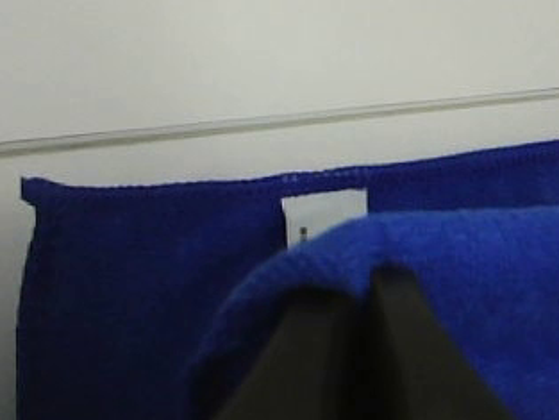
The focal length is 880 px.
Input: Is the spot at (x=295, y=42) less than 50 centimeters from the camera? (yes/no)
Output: yes
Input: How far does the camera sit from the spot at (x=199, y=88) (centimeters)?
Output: 23.4
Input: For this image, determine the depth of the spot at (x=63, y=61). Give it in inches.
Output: 9.0
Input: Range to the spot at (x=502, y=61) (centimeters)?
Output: 26.2
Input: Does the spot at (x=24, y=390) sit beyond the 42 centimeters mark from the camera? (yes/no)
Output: no
